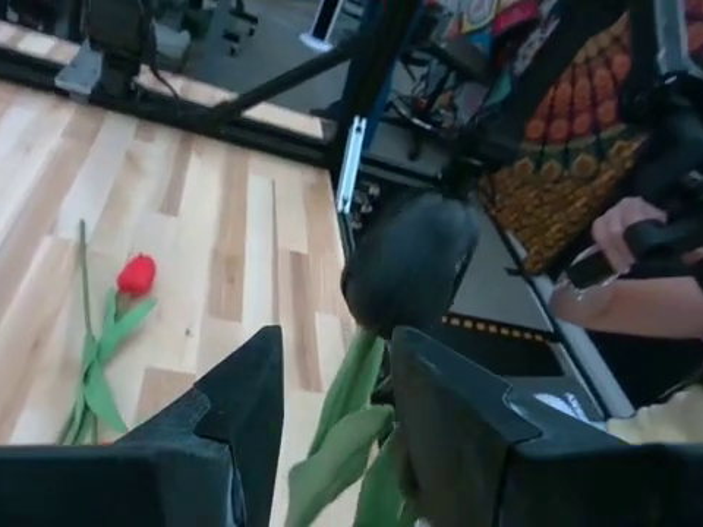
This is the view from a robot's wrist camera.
Calculate the end-effector-frame translation, excluding approach, that aligns the gripper with the broad green leaf near (100, 397). Use centimeters. Count right and up as positive. [-17.1, -17.7]
How far must I push the gripper forward so the fingertips line up with the broad green leaf near (100, 397)? Use centimeters. 23.1
